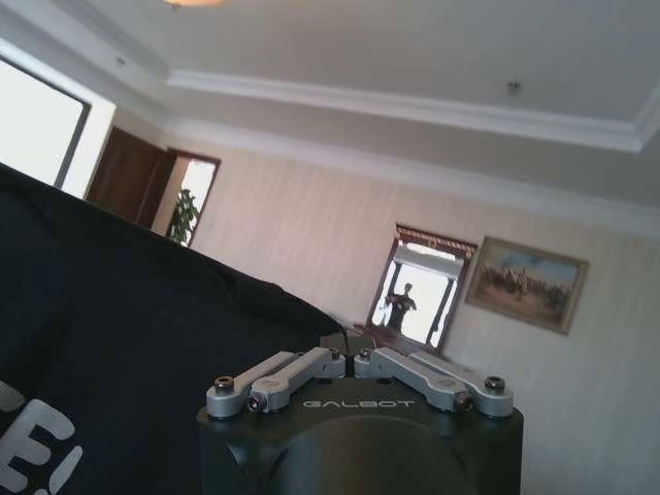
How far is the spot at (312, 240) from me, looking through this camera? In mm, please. 4012 mm
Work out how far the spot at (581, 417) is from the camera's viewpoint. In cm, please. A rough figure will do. 290 cm
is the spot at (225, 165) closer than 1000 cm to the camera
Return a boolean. True
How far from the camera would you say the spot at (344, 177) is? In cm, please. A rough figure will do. 399 cm
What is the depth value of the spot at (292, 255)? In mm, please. 4075 mm
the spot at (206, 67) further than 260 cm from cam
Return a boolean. True
